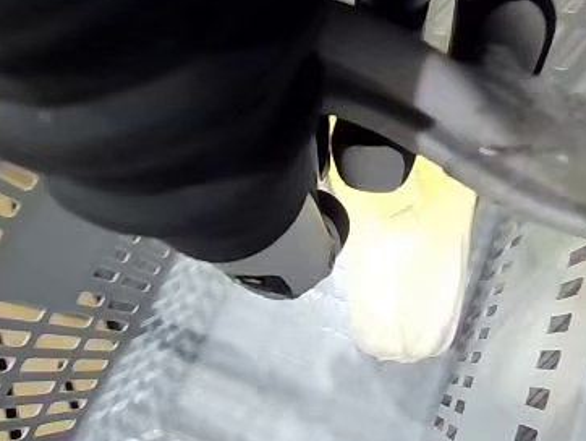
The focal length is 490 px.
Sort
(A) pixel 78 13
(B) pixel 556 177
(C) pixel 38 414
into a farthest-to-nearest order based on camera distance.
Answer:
1. (C) pixel 38 414
2. (B) pixel 556 177
3. (A) pixel 78 13

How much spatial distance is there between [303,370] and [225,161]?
304mm

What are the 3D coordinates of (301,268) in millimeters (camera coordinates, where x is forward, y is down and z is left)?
(102, 10, -2)

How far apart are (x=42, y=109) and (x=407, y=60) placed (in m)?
0.05

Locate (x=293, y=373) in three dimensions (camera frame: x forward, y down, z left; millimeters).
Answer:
(348, 106, -1)

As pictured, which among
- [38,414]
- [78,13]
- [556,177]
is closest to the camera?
[78,13]

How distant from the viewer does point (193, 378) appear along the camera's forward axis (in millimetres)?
359

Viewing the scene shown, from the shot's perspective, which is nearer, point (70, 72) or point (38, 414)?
point (70, 72)

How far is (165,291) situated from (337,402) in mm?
148

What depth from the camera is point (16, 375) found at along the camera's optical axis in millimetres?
284

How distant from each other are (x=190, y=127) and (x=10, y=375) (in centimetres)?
28.4

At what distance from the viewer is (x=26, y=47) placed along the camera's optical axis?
1.84 inches

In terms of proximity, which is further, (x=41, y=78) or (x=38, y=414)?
(x=38, y=414)

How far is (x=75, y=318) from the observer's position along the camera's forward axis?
316 millimetres

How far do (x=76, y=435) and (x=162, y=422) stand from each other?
0.190 ft

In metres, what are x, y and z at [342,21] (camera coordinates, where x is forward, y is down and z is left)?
(0.071, -0.029, -0.007)

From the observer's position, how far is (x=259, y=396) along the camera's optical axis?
13.73 inches

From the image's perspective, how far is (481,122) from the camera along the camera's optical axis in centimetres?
6.9

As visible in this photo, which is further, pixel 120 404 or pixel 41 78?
pixel 120 404

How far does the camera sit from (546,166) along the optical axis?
67 millimetres

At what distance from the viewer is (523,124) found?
6.8cm

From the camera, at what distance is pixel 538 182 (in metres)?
0.07

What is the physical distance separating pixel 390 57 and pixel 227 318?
31.3cm
